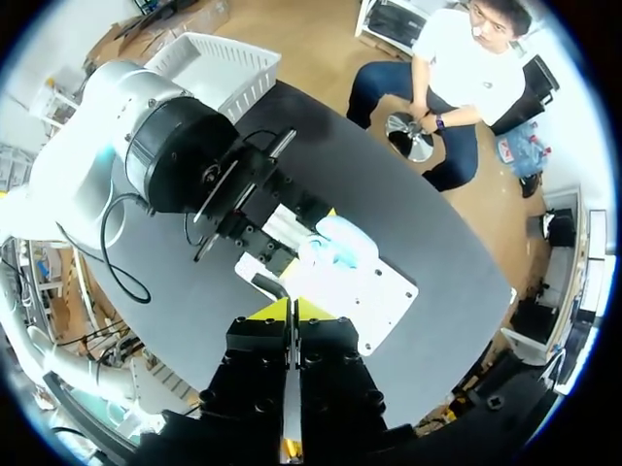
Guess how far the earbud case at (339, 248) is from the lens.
5.6 inches

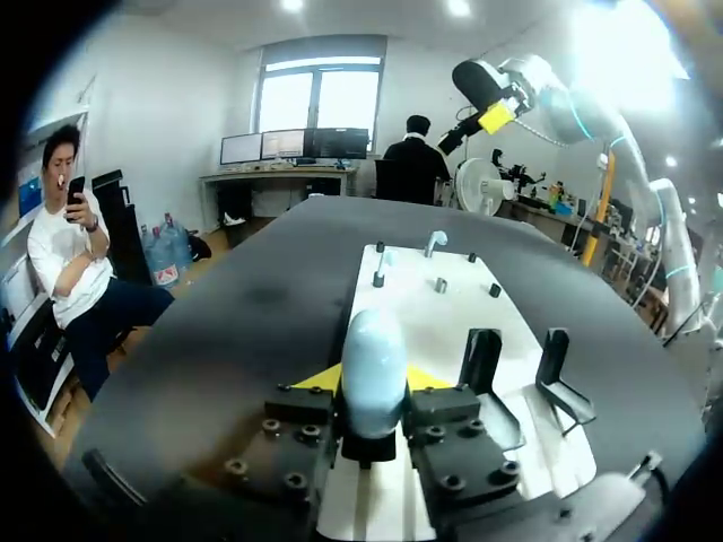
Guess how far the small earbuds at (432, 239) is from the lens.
10.9 inches

